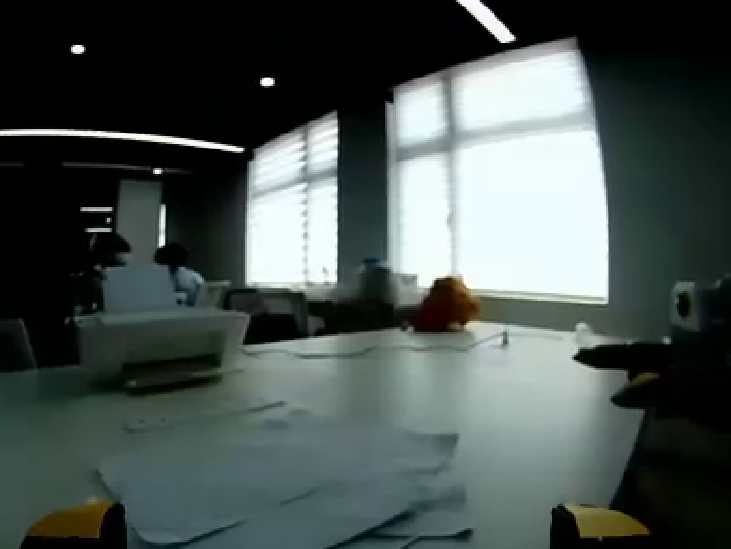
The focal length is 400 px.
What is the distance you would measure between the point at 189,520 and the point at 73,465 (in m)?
0.21

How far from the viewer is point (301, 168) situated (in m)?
4.23

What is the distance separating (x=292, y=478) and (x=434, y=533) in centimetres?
18.2

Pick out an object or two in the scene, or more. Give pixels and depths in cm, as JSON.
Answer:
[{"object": "papers", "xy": [277, 505], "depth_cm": 34.5}]

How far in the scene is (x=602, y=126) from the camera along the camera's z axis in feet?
6.50

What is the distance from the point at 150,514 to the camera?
0.29 m

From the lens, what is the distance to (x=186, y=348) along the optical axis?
86.6 centimetres

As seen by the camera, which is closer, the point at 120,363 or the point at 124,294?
the point at 120,363

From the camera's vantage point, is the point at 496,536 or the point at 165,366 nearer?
the point at 496,536

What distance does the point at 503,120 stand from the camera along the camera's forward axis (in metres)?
2.53

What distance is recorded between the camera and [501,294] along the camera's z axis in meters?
2.56

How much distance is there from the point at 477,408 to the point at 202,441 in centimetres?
48.3

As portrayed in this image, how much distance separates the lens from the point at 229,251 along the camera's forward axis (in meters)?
5.37

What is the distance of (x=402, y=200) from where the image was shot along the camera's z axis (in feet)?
10.63

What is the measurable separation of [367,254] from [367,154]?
0.93 m

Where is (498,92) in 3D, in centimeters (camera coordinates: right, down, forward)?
(97.8, -134.6, 254.5)

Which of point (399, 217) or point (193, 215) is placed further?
point (193, 215)

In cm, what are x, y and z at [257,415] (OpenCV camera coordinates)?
(-18.4, 23.9, 62.2)
